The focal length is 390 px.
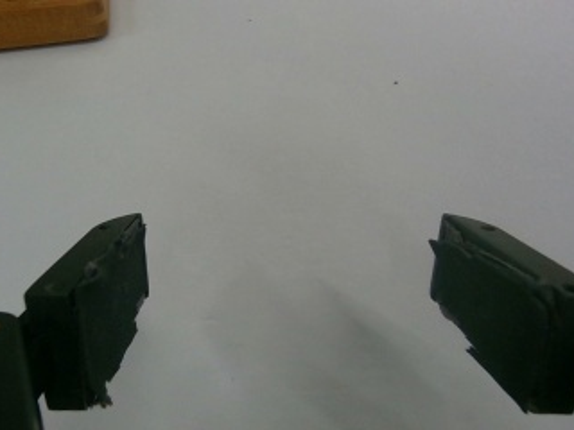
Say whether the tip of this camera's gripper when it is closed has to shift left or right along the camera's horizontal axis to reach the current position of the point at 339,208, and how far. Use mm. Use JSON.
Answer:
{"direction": "right", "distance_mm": 20}

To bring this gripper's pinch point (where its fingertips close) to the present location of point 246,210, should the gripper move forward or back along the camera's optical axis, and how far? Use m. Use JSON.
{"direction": "forward", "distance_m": 0.036}

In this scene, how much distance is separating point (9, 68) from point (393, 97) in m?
0.190

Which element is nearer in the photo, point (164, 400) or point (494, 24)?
point (164, 400)

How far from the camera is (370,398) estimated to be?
11.7cm

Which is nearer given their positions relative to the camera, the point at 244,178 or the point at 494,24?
the point at 244,178

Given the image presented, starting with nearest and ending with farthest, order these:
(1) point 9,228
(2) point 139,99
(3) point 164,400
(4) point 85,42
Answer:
(3) point 164,400 → (1) point 9,228 → (2) point 139,99 → (4) point 85,42

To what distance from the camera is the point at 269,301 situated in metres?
0.130

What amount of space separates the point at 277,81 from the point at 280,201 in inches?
2.83

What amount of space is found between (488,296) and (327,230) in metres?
0.074

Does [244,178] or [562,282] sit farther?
[244,178]

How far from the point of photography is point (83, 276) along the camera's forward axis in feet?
0.210

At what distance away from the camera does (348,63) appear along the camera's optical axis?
8.03 inches

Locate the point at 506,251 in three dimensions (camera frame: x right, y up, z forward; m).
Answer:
(0.041, -0.007, 0.076)

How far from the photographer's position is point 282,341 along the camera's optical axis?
123 mm

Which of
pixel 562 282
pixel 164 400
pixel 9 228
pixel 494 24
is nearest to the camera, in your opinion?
pixel 562 282

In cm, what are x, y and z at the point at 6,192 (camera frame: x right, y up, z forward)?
(-11.0, 0.9, 14.4)

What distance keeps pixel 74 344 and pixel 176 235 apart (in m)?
0.081

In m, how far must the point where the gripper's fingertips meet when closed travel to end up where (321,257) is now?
0.032

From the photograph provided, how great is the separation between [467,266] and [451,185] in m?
0.090

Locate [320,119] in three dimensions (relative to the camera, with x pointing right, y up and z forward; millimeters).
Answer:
(15, 44, 179)

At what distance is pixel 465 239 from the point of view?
85mm

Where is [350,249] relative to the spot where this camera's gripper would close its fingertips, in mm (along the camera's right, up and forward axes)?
(23, -6, 31)

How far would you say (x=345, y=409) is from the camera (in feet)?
0.377

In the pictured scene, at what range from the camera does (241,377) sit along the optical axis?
117 mm

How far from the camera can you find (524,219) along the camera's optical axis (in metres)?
0.159
